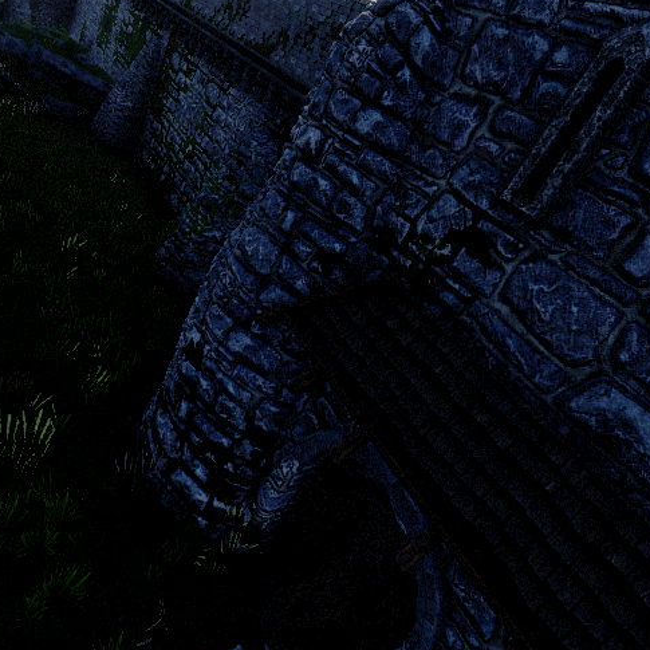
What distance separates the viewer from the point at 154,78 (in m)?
22.0

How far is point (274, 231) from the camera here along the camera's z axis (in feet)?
23.2

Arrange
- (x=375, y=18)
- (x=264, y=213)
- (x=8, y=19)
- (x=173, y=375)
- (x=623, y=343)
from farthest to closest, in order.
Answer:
(x=8, y=19) → (x=173, y=375) → (x=264, y=213) → (x=375, y=18) → (x=623, y=343)

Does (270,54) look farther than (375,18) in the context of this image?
Yes

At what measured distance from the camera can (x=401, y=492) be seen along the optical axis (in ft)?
19.3

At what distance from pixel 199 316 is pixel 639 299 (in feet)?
22.1

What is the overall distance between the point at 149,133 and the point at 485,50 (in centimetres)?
2132

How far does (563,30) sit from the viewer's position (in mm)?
4458

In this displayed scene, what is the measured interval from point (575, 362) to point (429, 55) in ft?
14.7

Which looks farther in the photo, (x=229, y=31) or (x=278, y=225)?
(x=229, y=31)

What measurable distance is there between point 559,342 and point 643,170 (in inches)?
73.4

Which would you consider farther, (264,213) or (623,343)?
(264,213)

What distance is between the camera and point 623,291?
13.3ft

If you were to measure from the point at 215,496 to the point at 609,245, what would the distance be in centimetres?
764

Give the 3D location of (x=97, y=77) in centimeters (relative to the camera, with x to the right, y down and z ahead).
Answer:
(-1267, -1387, 2361)

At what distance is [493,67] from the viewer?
506 centimetres

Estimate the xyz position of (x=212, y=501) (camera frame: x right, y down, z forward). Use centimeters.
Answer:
(-212, 331, 849)

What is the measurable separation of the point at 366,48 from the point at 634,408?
572cm

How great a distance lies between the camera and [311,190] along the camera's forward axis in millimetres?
6624

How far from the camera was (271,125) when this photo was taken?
14028 millimetres

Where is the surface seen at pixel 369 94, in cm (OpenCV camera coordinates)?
(64, -337, 600)

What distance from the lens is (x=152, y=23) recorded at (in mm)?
22646

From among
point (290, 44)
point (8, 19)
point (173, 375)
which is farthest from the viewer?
point (8, 19)
